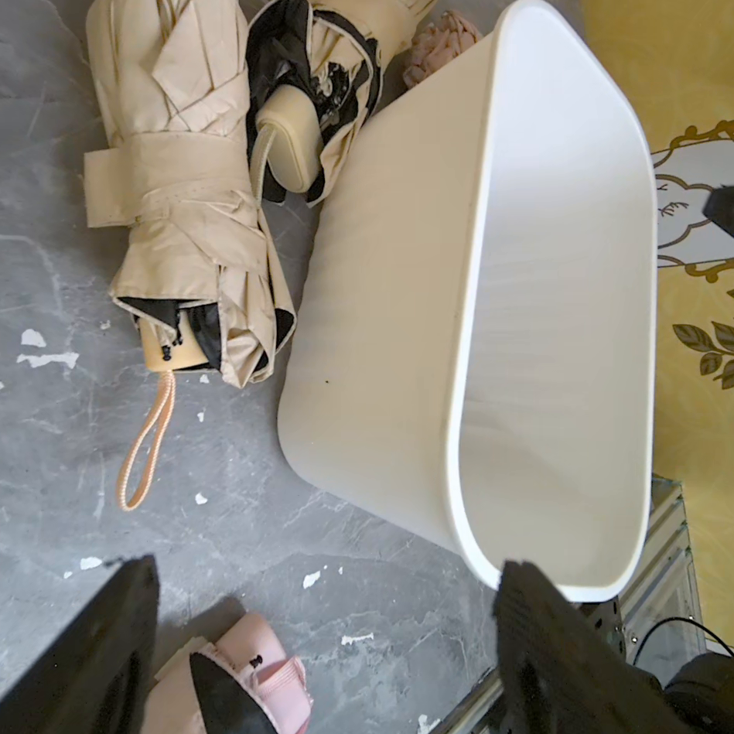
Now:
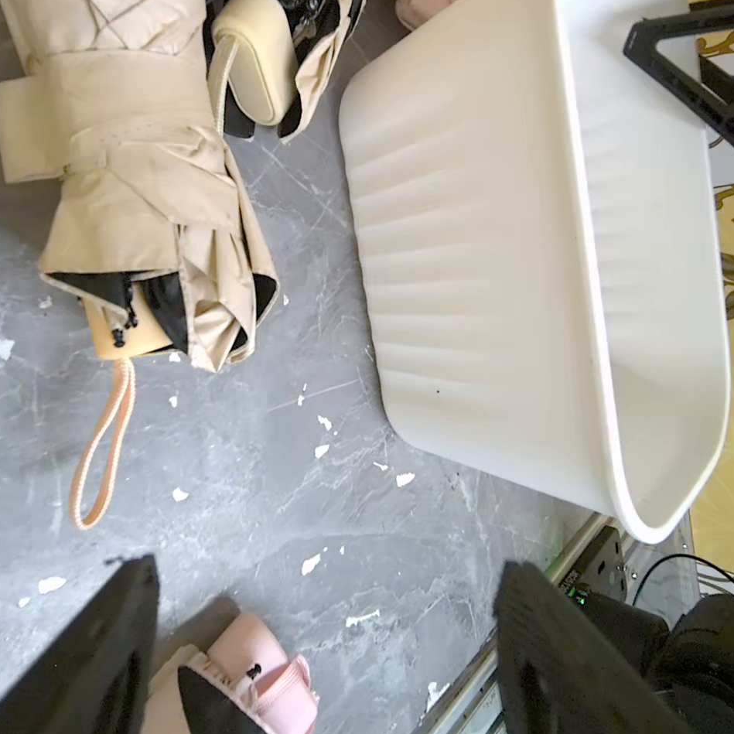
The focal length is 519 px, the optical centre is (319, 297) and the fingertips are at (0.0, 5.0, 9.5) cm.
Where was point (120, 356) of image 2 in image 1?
[165, 369]
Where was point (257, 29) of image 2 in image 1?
[291, 118]
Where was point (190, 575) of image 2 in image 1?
[205, 572]
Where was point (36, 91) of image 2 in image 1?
[118, 159]
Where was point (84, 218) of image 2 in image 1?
[148, 256]
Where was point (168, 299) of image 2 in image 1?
[207, 324]
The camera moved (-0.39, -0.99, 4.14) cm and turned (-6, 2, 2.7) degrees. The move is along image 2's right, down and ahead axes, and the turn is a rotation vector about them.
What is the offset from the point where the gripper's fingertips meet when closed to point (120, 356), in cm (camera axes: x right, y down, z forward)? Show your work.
In image 1: (165, 369)
Lens distortion: small
Corrected for the turn = (165, 369) rotated by (6, -2, -2.7) degrees = (149, 322)
Disparity in y = 322 - 356 = -34 px
Pixels from centre = 322 - 297 = 25 px
Depth = (focal length * move down - pixels from centre * move ahead) / disparity = (519 * (-0.99) - 25 * 4.14) / (-34) = (-513.81 - 103.5) / (-34) = -617.31 / (-34) = 18.2 cm
Right of the camera = (x - centre x) * depth / focal length = (120 - 319) * 18.2 / 519 = -7.0 cm
Down from the camera = (y - centre y) * depth / focal length = (356 - 297) * 18.2 / 519 = 2.1 cm
From the fingertips = (right, down, depth) - fingertips = (-7.0, 2.1, 18.2) - (0.0, 5.0, 9.5) = (-7.0, -2.9, 8.7) cm
Would closing now pinch that exact spot? no
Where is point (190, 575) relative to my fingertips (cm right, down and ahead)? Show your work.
In image 1: (205, 572)
Lens distortion: small
Corrected for the turn = (205, 572) rotated by (6, -2, -2.7) degrees = (203, 513)
Disparity in y = 513 - 575 = -62 px
Pixels from centre = 513 - 297 = 216 px
Depth = (focal length * move down - pixels from centre * move ahead) / disparity = (519 * (-0.99) - 216 * 4.14) / (-62) = (-513.81 - 894.24) / (-62) = -1408.05 / (-62) = 22.7 cm
Right of the camera ~ -5.7 cm
Down from the camera ~ 11.4 cm
From the fingertips = (right, down, depth) - fingertips = (-5.7, 11.4, 22.7) - (0.0, 5.0, 9.5) = (-5.7, 6.4, 13.2) cm
Would closing now pinch that exact spot? no
